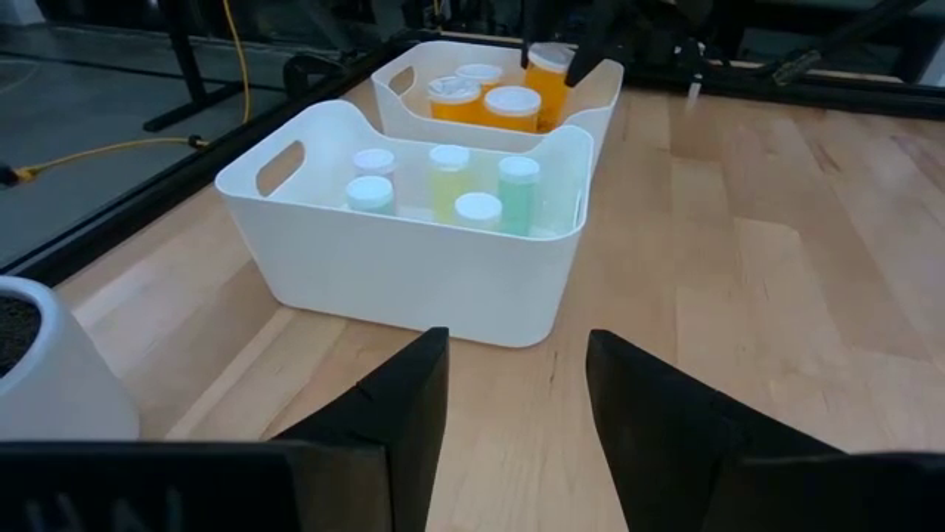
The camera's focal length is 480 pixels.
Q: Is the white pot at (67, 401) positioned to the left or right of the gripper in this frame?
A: Left.
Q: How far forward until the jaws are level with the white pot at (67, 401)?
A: 49 millimetres.
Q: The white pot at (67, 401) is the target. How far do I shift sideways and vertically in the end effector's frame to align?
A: Left by 160 millimetres, down by 49 millimetres.
